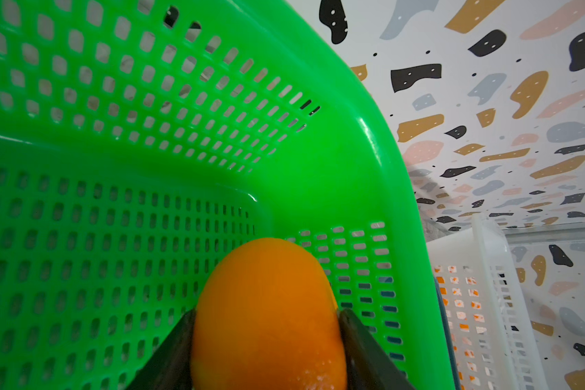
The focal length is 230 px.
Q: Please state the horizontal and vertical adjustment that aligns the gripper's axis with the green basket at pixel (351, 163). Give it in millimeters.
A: Move the gripper 45 mm to the right and 45 mm up.
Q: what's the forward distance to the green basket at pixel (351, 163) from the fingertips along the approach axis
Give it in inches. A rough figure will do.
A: 2 in or so.
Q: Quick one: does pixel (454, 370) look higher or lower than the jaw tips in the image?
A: In the image, pixel (454, 370) appears lower than the jaw tips.
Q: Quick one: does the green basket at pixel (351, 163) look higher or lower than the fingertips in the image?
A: In the image, the green basket at pixel (351, 163) appears higher than the fingertips.
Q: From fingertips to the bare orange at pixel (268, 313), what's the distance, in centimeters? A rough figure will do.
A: Distance is 2 cm.
